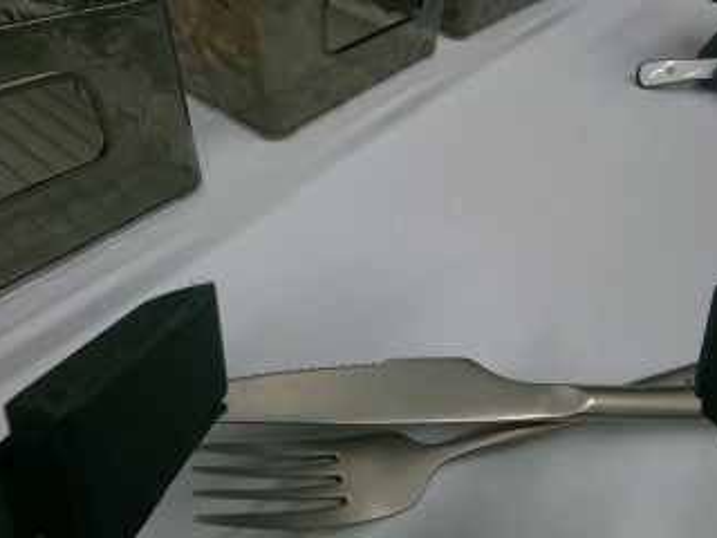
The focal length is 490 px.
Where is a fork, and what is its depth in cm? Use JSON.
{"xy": [379, 465], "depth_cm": 13.9}
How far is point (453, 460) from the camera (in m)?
0.145
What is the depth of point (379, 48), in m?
0.264
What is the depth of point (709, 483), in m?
0.151
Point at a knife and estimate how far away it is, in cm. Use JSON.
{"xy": [431, 388], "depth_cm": 14.1}
